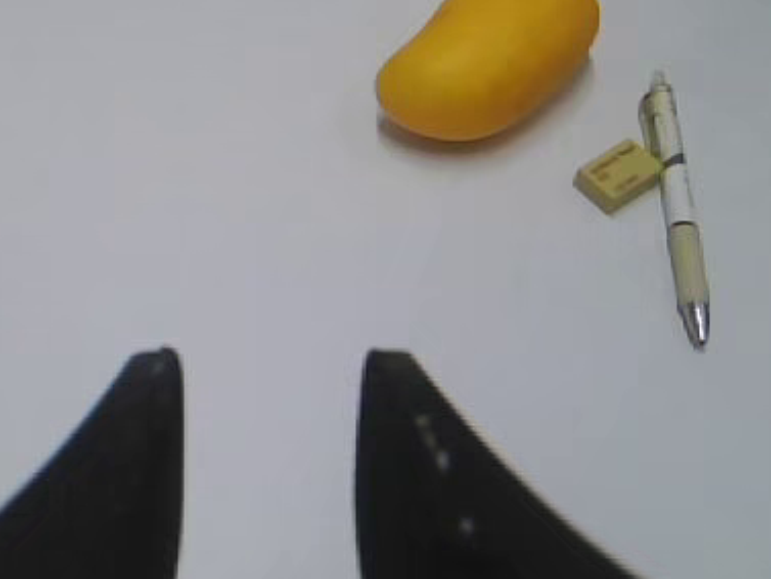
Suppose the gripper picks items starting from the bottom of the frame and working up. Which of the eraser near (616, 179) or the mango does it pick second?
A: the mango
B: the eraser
A: the mango

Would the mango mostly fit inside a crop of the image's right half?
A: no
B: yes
B: yes

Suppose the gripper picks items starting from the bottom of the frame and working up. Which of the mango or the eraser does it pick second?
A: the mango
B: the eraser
A: the mango

